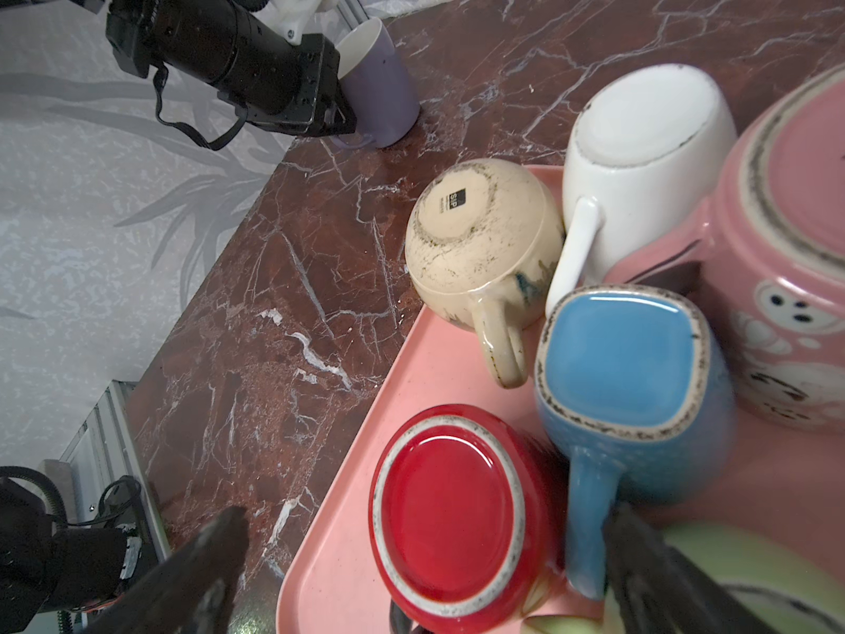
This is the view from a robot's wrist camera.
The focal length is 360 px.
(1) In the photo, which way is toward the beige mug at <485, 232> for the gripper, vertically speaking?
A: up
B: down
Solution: A
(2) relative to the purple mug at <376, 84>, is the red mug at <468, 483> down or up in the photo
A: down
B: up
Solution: A
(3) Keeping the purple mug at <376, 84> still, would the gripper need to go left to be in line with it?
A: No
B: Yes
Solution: B
